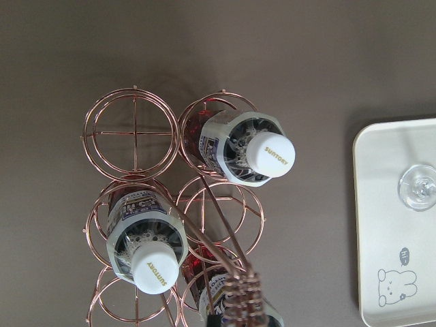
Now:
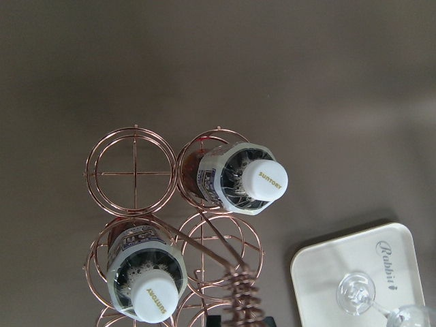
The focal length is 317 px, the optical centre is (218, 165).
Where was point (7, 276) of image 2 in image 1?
[81, 31]
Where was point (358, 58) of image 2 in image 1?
out of view
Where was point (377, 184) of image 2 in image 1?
out of view
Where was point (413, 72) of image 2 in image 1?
out of view
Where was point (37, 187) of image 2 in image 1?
out of view
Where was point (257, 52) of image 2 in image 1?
out of view
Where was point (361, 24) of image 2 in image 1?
out of view
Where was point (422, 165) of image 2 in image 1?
out of view
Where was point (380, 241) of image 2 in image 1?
out of view
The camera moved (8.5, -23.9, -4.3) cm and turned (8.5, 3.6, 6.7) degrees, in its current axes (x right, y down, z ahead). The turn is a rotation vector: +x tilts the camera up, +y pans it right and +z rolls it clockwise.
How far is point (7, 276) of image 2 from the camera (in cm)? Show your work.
Match in image 1: (81, 31)
Lens distortion: small
With the camera's turn undone = (81, 31) rotated by (-8.5, -3.6, -6.7) degrees = (52, 98)
Shift in y = 98 - 276 = -178 px
Pixels from centre = 98 - 165 = -67 px
Depth = (focal length * move down - pixels from centre * move ahead) / shift = (317 * (-23.9) - (-67) * (-4.3)) / (-178) = (-7576.3 - 288.1) / (-178) = -7864.4 / (-178) = 44.2 cm
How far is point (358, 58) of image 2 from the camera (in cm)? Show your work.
Match in image 1: out of view, so can't triangulate
Depth ~ 56.5 cm
